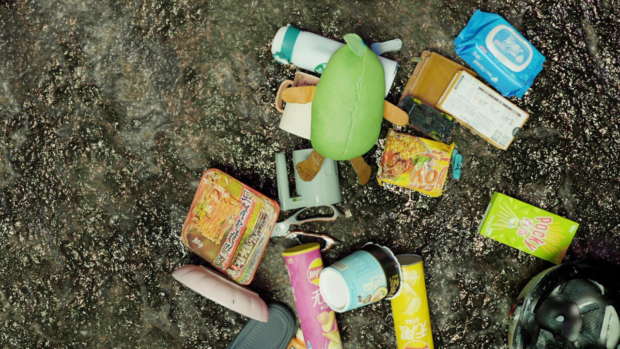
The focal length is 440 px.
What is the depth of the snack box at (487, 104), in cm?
79.2
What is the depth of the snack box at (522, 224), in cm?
82.1
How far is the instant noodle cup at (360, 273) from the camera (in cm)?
79.1
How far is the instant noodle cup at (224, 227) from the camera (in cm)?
82.3
